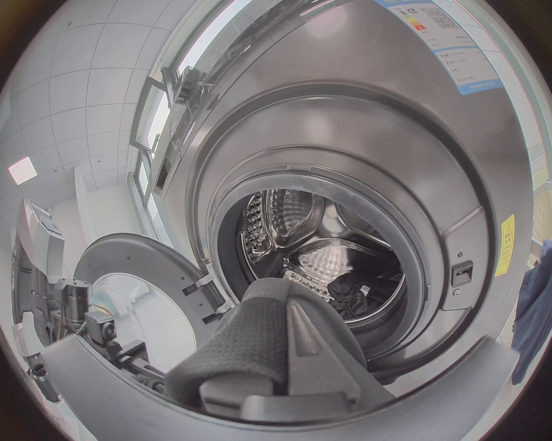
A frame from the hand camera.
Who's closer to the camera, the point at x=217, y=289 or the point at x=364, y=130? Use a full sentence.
Between the point at x=217, y=289 and the point at x=364, y=130, the one that comes first in depth is the point at x=364, y=130.

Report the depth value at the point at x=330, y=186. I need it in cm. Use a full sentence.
The depth of the point at x=330, y=186 is 11.2 centimetres.

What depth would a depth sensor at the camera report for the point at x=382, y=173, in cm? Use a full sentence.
The estimated depth of the point at x=382, y=173 from the camera is 9.4 centimetres.

